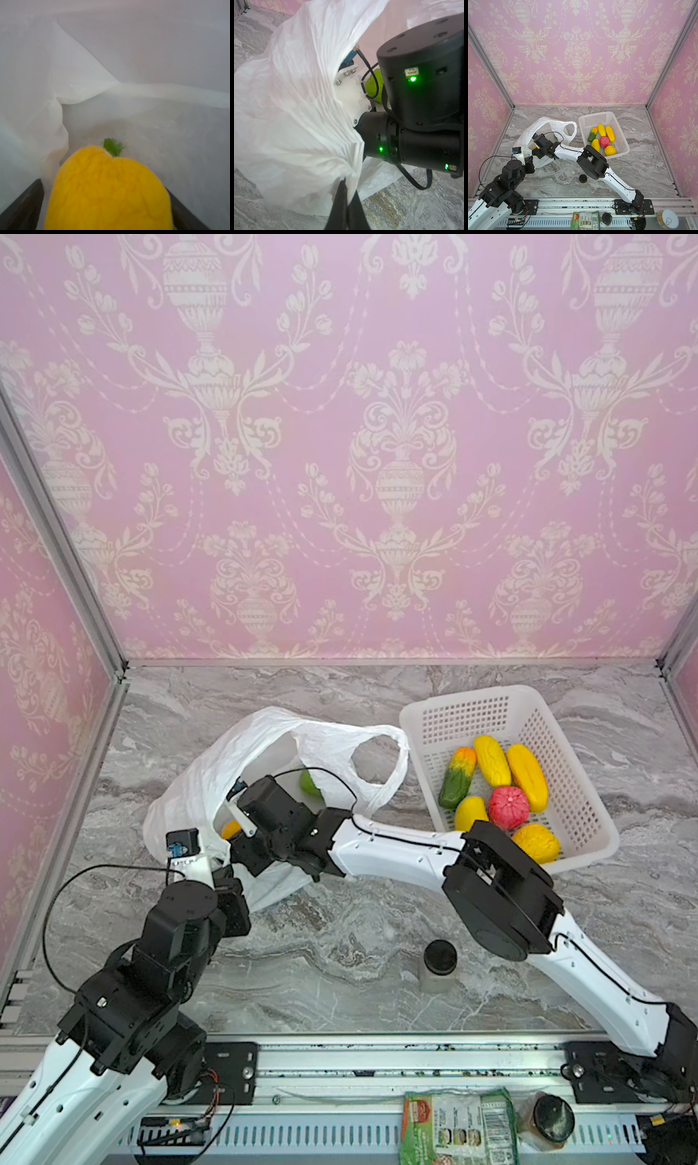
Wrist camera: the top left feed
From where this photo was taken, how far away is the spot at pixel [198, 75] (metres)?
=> Approximately 0.132 metres.
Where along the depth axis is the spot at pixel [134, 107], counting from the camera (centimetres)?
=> The camera is 12.6 centimetres from the spot at pixel [134, 107].
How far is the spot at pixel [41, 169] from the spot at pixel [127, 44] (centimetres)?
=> Best guess: 15.1 centimetres.
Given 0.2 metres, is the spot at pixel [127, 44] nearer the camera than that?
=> yes
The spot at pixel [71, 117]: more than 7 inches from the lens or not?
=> no
